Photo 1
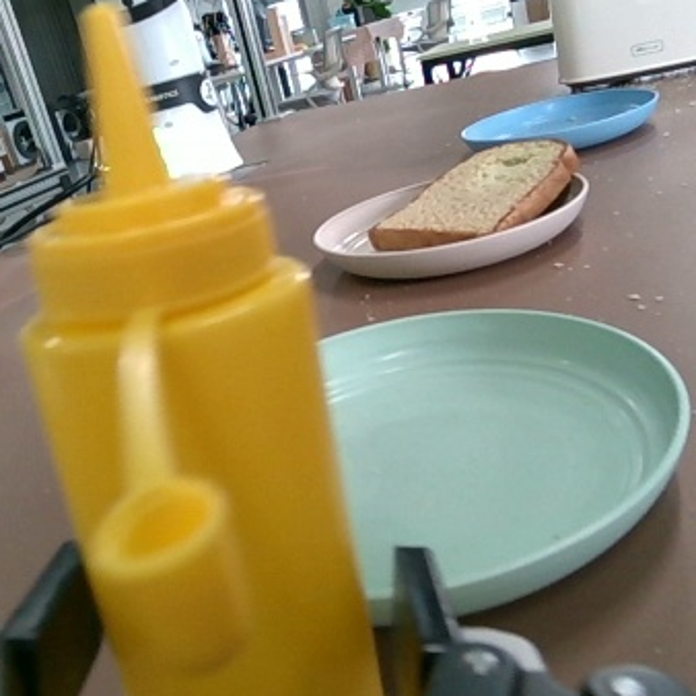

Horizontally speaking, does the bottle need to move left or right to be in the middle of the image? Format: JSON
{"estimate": "right"}
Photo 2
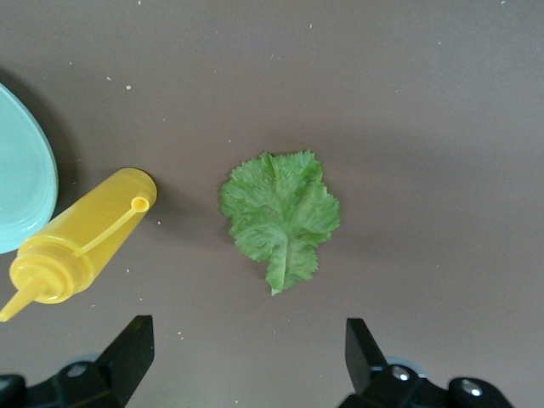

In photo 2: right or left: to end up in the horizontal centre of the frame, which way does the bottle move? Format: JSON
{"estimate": "right"}
